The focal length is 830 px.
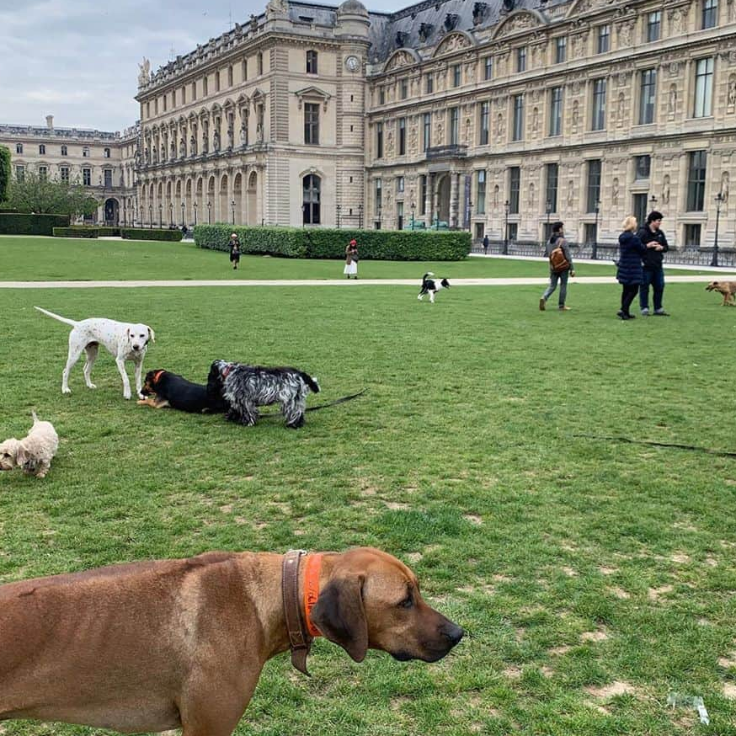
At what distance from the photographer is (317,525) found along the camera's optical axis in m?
5.19

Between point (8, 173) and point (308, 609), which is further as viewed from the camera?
point (8, 173)

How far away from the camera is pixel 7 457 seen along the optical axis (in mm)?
6029

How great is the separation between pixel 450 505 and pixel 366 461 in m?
1.24

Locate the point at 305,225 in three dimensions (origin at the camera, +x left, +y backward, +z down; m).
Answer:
(5.75, -76.32, -13.14)

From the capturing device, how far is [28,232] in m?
59.6

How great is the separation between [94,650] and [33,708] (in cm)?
22

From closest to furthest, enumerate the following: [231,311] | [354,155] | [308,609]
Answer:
[308,609]
[231,311]
[354,155]

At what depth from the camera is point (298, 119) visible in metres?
74.2

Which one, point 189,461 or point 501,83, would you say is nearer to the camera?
point 189,461

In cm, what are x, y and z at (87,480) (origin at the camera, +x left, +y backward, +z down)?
(203, -607, 82)

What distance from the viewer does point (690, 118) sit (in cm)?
4793

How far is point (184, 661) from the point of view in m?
2.40

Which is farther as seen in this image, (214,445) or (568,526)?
(214,445)

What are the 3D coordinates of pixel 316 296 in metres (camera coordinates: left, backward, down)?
(1.31, -21.01, -1.83)

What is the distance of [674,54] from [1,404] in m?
49.2

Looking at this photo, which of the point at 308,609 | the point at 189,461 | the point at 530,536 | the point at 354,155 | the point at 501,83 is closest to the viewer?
the point at 308,609

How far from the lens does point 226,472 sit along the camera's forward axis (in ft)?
21.0

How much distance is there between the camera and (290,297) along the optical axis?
20.3 meters

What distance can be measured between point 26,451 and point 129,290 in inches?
622

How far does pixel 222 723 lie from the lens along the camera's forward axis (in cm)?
239

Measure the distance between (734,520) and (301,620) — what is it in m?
3.91

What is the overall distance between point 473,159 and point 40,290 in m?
49.4
